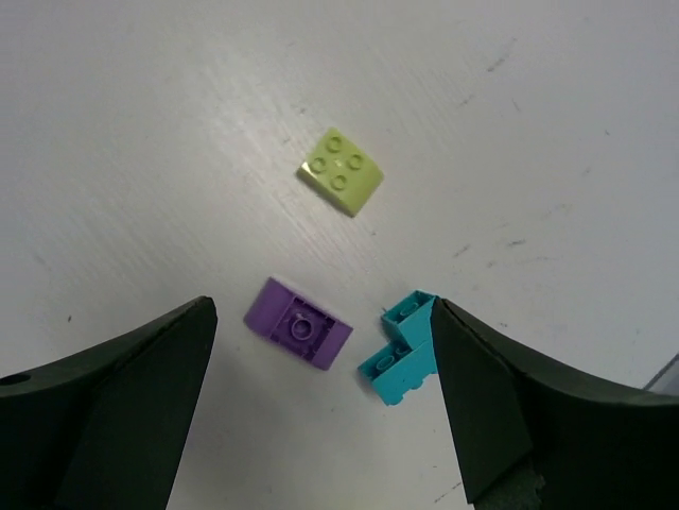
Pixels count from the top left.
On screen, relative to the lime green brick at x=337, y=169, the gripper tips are lower.
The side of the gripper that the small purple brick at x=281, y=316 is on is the left.
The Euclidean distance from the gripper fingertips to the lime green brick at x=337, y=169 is 4.9in.
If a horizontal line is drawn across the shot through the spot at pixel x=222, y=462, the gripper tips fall above it.
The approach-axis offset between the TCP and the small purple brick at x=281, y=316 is 1.9in.
